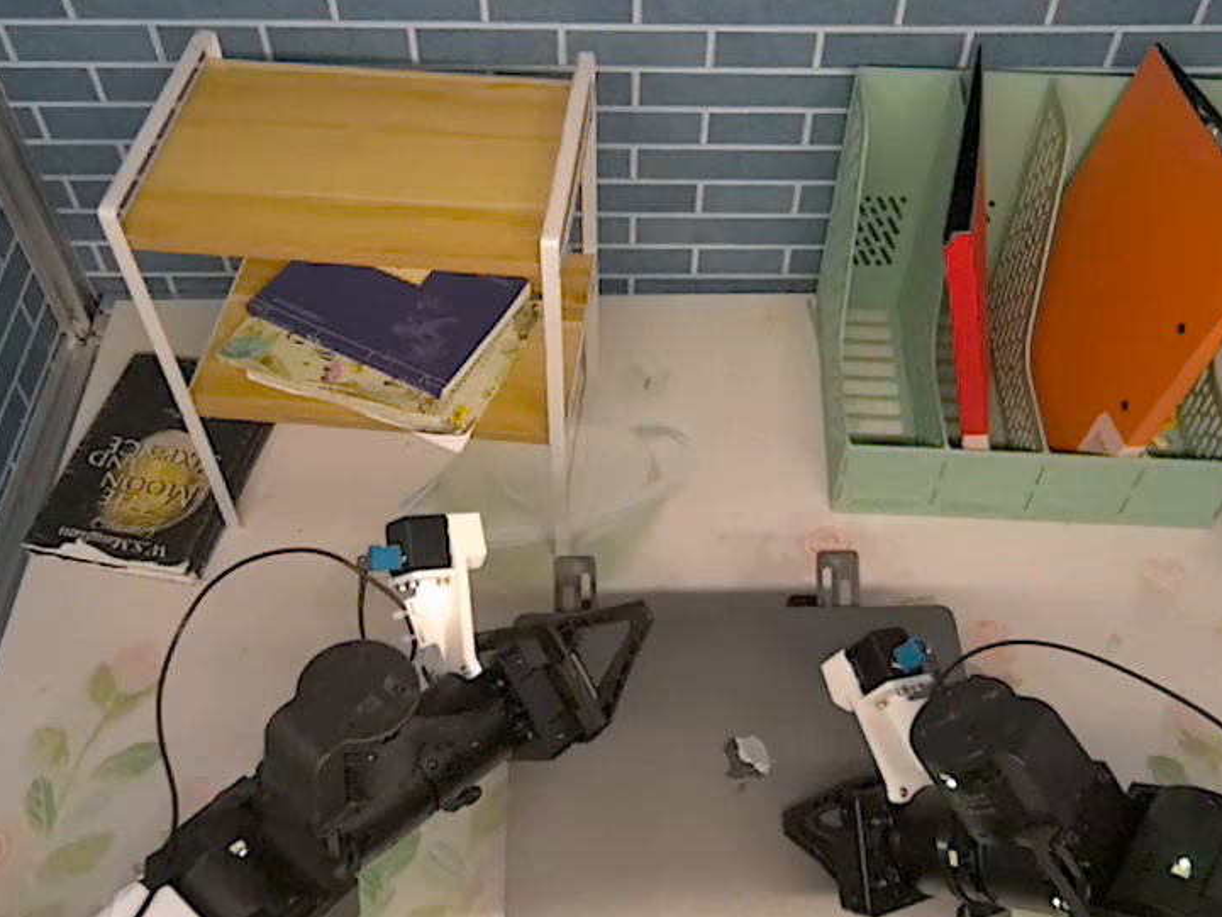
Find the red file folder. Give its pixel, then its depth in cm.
(966, 229), 86.4 cm
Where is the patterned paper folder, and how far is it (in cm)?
(1043, 163), 106.6 cm
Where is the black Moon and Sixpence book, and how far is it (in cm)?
(134, 482), 107.3 cm
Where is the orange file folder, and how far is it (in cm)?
(1200, 246), 87.8 cm
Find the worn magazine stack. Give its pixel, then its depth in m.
(255, 346), 0.965 m
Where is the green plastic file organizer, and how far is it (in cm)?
(1044, 297), 104.9 cm
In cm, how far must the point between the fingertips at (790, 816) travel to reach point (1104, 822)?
22.5
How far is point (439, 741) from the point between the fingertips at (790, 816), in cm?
24.8
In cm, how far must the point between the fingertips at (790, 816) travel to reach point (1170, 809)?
25.2
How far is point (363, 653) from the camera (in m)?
0.593
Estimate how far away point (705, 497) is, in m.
1.092
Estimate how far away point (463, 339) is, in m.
0.964
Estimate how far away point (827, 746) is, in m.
0.854
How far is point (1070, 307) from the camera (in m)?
1.090
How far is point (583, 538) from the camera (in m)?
1.047
